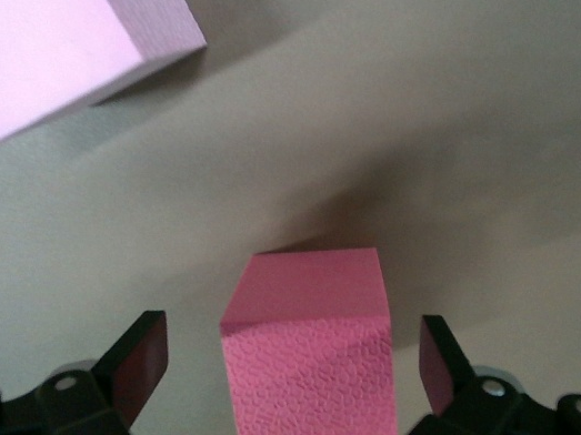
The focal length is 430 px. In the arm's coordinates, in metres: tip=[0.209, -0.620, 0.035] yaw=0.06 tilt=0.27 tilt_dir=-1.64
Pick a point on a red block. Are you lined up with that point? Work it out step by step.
Red block: pixel (308, 340)
Going straight down, the gripper lands at: (294, 336)
Offset right in the picture ~ 0.007 m
Offset up in the picture ~ 0.019 m
Picture right, in the arm's axes = (cos(yaw), sin(yaw)) = (cos(0.06), sin(0.06)) = (0.998, 0.060)
Picture up, in the arm's axes = (-sin(yaw), cos(yaw)) = (-0.060, 0.998)
Move = offset right * picture right + offset up * picture up = 0.007 * (0.998, 0.060) + 0.019 * (-0.060, 0.998) = (0.006, 0.019) m
Target = tip + move = (0.209, -0.620) + (0.006, 0.019) = (0.215, -0.601) m
Distance to move = sqrt(0.006**2 + 0.019**2) = 0.01992 m
Lined up (within 0.02 m)? 0.01992 < 0.02, so yes
